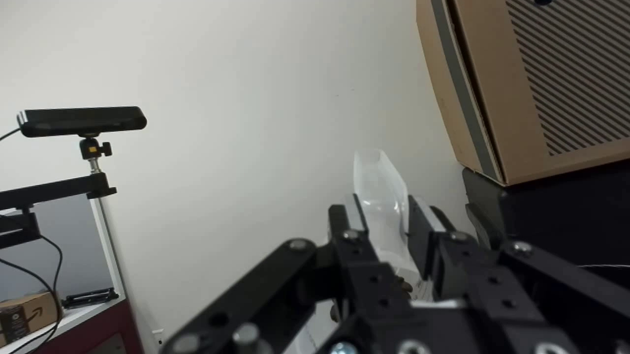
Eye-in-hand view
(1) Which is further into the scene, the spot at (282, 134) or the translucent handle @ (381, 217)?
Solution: It's the spot at (282, 134).
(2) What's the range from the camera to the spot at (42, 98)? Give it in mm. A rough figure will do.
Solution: Roughly 1272 millimeters from the viewpoint.
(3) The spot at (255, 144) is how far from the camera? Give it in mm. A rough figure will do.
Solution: Close to 1182 millimeters.
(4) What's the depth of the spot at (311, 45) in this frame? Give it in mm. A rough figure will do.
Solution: I'd estimate 1078 millimeters.
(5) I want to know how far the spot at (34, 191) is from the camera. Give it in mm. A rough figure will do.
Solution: Maybe 519 millimeters.
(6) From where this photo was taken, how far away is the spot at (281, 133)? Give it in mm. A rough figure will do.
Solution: It's 1156 millimeters away.
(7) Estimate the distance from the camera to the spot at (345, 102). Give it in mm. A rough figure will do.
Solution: It's 1097 millimeters away.
